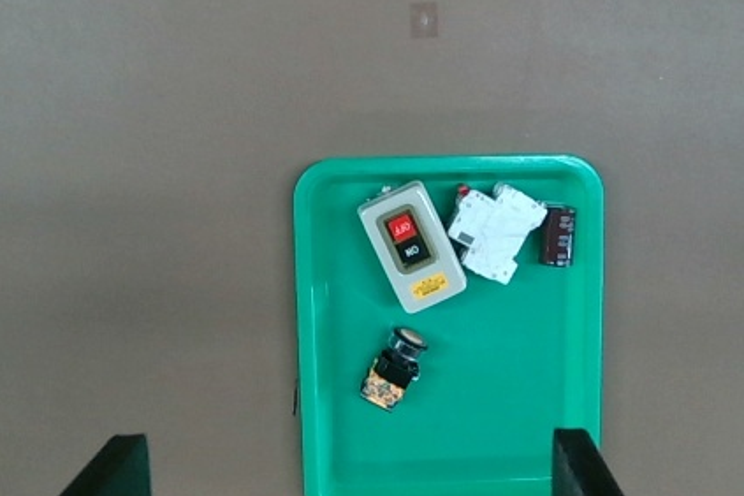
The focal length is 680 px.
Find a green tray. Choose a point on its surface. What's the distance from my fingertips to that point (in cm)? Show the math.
Where the fingertips would meet: pixel (355, 444), depth ~ 16.4 cm
Green tray: pixel (532, 463), depth ~ 63.3 cm
Forward = object depth - fingertip depth = 63.3 - 16.4 = 46.9 cm
Right of the fingertips ~ 13.5 cm
Down from the fingertips ~ 19.5 cm
Distance = sqrt(forward**2 + right**2 + down**2) = sqrt(46.9**2 + 13.5**2 + 19.5**2) = 52.6 cm
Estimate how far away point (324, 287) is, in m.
0.60
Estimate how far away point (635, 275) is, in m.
0.62
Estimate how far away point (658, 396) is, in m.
0.63
